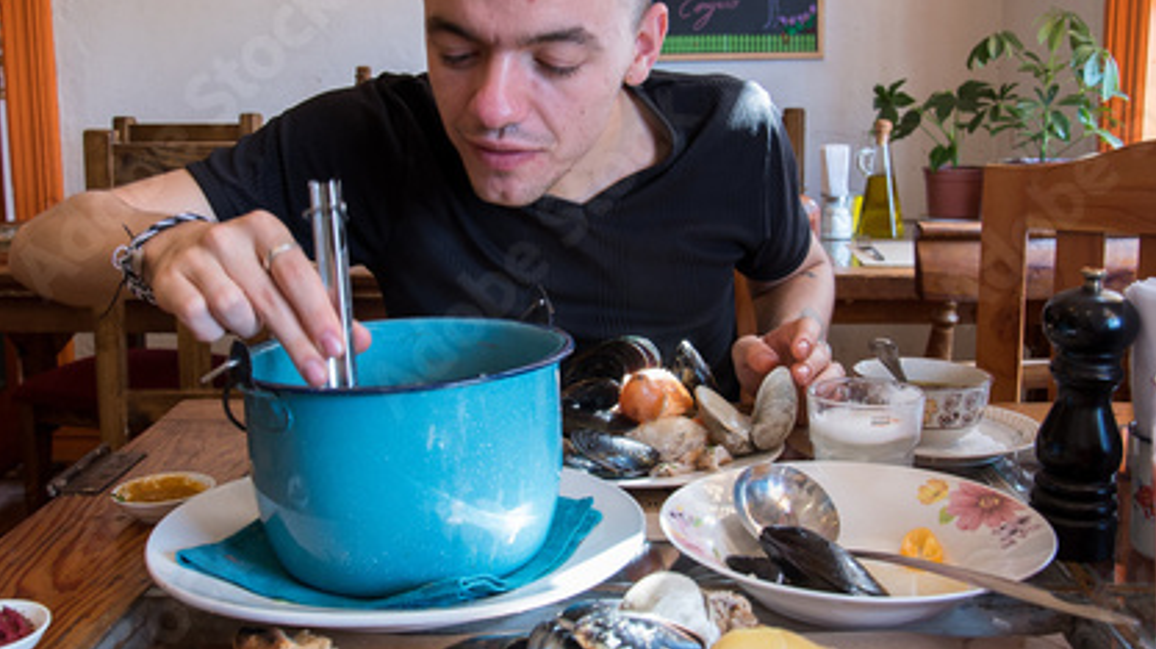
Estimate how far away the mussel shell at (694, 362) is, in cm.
105.5
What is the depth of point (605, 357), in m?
1.051
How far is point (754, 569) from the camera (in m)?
0.642
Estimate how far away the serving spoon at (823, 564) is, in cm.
73.4
